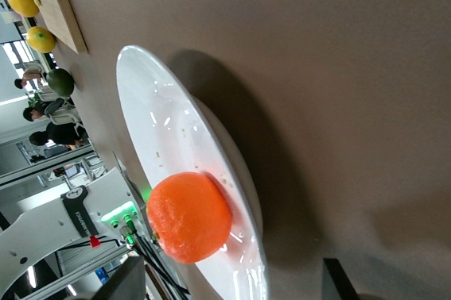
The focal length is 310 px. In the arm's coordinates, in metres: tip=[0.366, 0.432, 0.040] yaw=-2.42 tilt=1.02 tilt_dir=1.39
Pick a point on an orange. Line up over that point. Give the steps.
Orange: at (188, 212)
Spot straight below the gripper: (298, 222)
Gap right in the image ≈ -0.072 m
Gap up in the image ≈ -0.027 m (measured parallel to the ground, though from here the point appears above the landing spot)
Image right, in the arm's axes = (cos(yaw), sin(yaw)) = (cos(-2.42), sin(-2.42)) = (-0.751, -0.661)
Image up, in the arm's axes = (-sin(yaw), cos(yaw)) = (0.661, -0.751)
Move = gap right × image right + gap up × image up = -0.072 × (-0.751, -0.661) + (-0.027) × (0.661, -0.751) = (0.036, 0.068) m
Goal = tip + move = (0.366, 0.432) + (0.036, 0.068) = (0.402, 0.500) m
Distance to move = √(0.036² + 0.068²) = 0.077 m
Lined up already (within 0.02 m)? 0.077 ≥ 0.02, so no
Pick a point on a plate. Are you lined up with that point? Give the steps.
Plate: at (173, 134)
Spot straight below the gripper: (298, 222)
Gap right in the image ≈ -0.151 m
Gap up in the image ≈ -0.013 m (measured parallel to the ground, though from here the point appears above the landing spot)
Image right, in the arm's axes = (cos(yaw), sin(yaw)) = (cos(-2.42), sin(-2.42)) = (-0.751, -0.661)
Image up, in the arm's axes = (-sin(yaw), cos(yaw)) = (0.661, -0.751)
Move = gap right × image right + gap up × image up = -0.151 × (-0.751, -0.661) + (-0.013) × (0.661, -0.751) = (0.105, 0.110) m
Goal = tip + move = (0.366, 0.432) + (0.105, 0.110) = (0.471, 0.542) m
Distance to move = √(0.105² + 0.110²) = 0.152 m
Lined up (within 0.02 m)? 0.152 ≥ 0.02, so no
